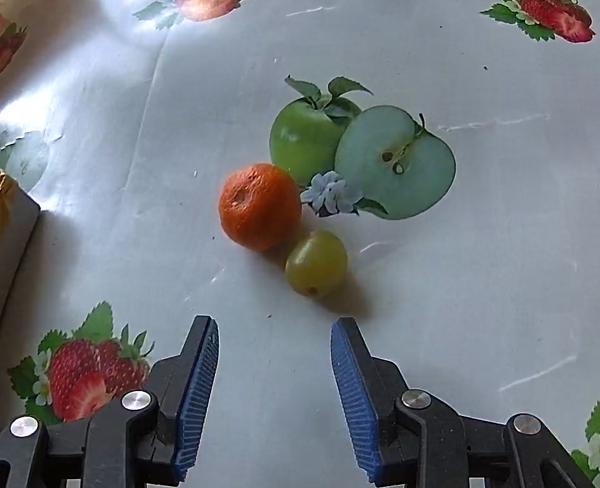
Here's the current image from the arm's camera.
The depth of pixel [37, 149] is 22.4 cm.
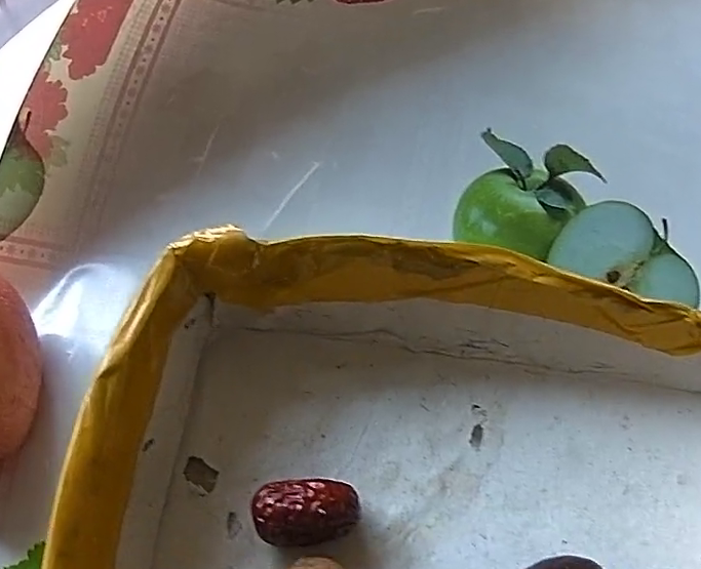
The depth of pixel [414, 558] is 16.5 cm.
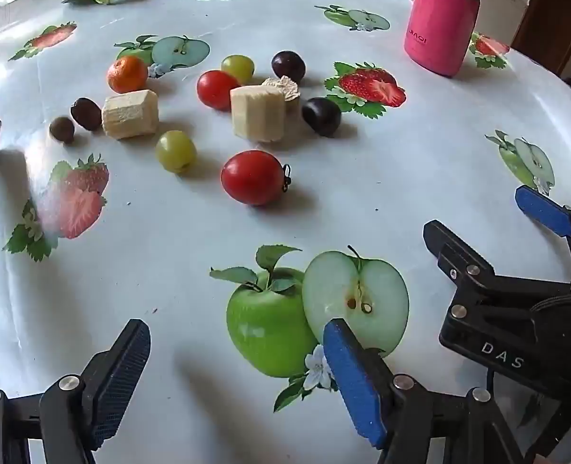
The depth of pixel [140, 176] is 16.7 cm.
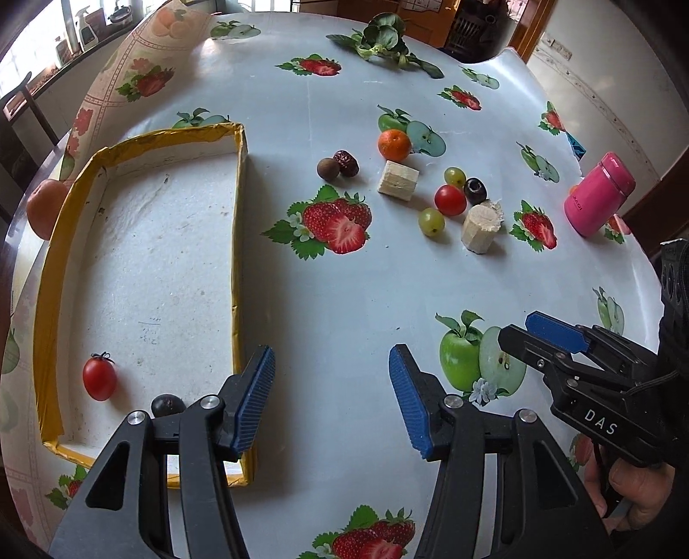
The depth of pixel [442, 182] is 25.9 cm.
